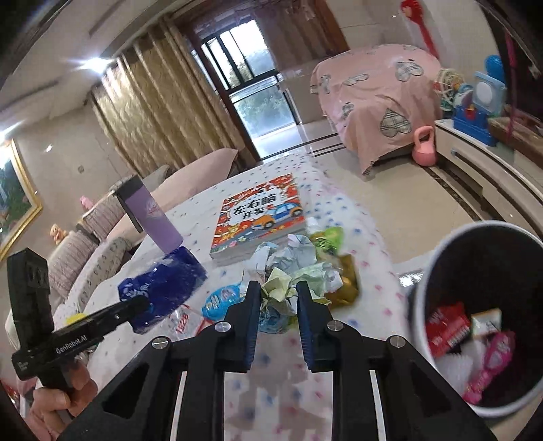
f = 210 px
**Question:** From where this photo was taken, how far away is the surface at (302, 248)?
**Answer:** Looks like 0.143 m.

**Question:** From where this photo was taken, how far away is the surface at (244, 387)?
**Answer:** Looks like 0.168 m.

**Question:** From where this photo was taken, how far away is the surface at (436, 129)?
**Answer:** Looks like 0.840 m.

**Question:** From where this photo was taken, how far away is the surface at (217, 346)?
**Answer:** Looks like 0.065 m.

**Question:** From where this photo was taken, how far away is the surface at (358, 174)?
**Answer:** Looks like 1.306 m.

